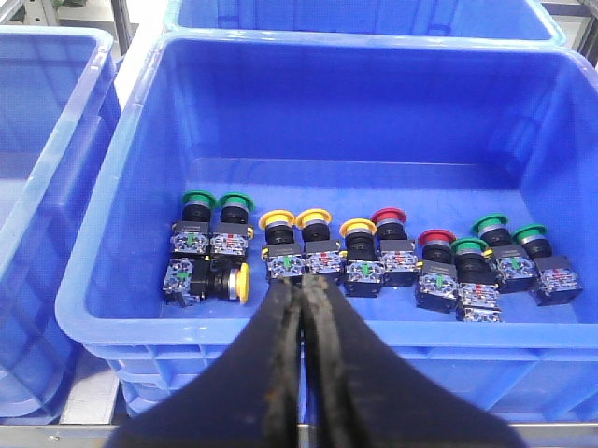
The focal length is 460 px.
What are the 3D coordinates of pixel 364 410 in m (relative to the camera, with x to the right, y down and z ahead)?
(0.008, 0.027, 0.060)

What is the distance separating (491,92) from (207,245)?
1.127 feet

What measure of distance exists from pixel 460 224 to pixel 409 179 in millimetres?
82

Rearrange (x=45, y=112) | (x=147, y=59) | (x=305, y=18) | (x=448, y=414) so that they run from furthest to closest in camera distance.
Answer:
(x=305, y=18) > (x=45, y=112) > (x=147, y=59) > (x=448, y=414)

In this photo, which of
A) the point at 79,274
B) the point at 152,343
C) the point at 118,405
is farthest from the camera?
the point at 118,405

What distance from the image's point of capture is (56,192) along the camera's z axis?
33.0cm

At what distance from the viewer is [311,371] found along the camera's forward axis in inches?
3.83

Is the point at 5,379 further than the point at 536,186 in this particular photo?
No

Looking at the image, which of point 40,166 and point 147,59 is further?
point 147,59

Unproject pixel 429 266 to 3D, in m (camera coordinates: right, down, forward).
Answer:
(0.125, 0.061, 0.443)

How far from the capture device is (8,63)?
465mm

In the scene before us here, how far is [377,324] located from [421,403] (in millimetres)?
205

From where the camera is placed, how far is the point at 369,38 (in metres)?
0.467

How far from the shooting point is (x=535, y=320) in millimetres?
440

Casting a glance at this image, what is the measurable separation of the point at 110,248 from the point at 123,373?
0.084 m

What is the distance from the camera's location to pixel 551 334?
26.2 centimetres

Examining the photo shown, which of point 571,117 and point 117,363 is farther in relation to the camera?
point 571,117

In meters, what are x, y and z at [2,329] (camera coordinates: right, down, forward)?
(-0.183, 0.077, 0.284)

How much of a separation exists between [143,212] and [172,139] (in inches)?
4.82

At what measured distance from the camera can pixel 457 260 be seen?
45.6 cm

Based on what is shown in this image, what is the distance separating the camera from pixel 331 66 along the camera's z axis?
473mm

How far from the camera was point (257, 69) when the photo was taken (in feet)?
1.559

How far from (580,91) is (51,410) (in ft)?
1.775
